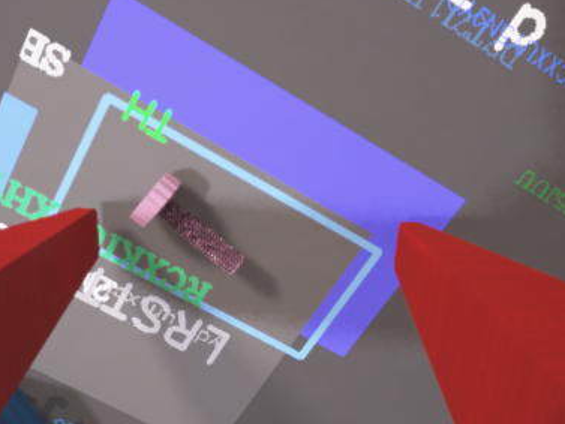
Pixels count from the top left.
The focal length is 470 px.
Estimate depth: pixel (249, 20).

10.5 centimeters.

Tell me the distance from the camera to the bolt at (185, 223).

11.3 centimeters.

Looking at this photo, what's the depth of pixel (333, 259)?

12.7 centimeters.

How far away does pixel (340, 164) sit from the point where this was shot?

11.7 centimeters.

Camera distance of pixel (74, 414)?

14.5 centimeters.

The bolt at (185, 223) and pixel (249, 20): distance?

5.0 centimeters.

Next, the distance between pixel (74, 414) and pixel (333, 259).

9.4 centimeters.

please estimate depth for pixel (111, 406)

14.4 centimeters.

